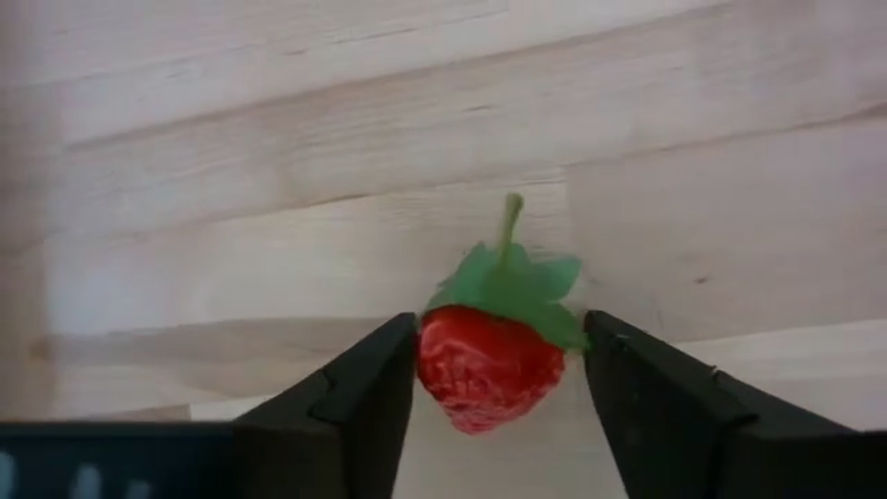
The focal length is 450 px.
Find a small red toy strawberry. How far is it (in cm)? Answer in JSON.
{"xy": [501, 330], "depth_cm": 9.6}
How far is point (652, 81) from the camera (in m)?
0.112
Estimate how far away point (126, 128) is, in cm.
11.9
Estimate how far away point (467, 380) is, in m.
0.092
